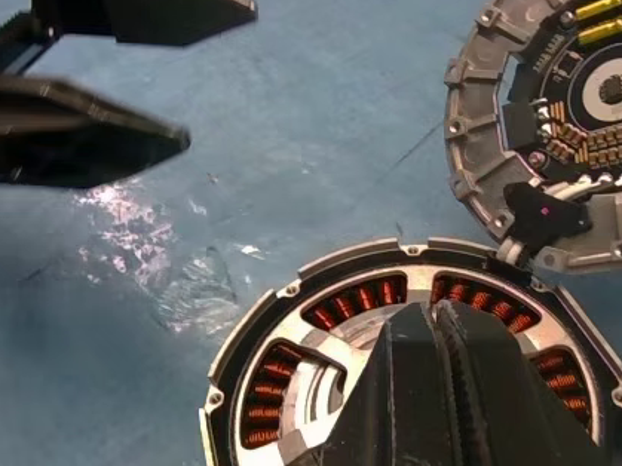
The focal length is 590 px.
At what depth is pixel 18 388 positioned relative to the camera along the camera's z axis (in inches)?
7.45

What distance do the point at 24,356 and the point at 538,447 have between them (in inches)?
7.12

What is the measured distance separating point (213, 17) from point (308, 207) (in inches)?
2.88

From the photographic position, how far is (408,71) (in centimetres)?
27.4

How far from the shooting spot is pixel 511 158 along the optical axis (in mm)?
152

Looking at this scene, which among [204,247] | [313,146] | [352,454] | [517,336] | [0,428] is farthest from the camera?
[313,146]

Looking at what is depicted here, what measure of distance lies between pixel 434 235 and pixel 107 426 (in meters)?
0.120

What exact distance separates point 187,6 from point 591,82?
0.413 feet

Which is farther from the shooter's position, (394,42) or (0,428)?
(394,42)

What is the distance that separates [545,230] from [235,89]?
18.6cm

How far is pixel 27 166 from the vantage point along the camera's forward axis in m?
0.159

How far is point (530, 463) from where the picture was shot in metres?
0.059

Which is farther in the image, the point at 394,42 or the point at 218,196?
the point at 394,42

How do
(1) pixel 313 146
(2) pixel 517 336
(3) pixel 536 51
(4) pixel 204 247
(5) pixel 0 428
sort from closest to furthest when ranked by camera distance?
(2) pixel 517 336 < (3) pixel 536 51 < (5) pixel 0 428 < (4) pixel 204 247 < (1) pixel 313 146

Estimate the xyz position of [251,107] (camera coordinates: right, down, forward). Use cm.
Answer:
(-2.7, -5.7, 27.4)

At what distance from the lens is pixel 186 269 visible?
21.1 centimetres

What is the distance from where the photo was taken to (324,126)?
25.5 cm

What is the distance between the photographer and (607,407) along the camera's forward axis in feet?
0.386

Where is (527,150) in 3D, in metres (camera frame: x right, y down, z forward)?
(0.058, -0.022, 0.153)

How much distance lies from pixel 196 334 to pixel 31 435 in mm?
55

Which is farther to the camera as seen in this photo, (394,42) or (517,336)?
(394,42)

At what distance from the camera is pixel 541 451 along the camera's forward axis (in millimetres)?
61

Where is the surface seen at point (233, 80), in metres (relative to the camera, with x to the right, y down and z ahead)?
(-0.037, -0.073, 0.292)
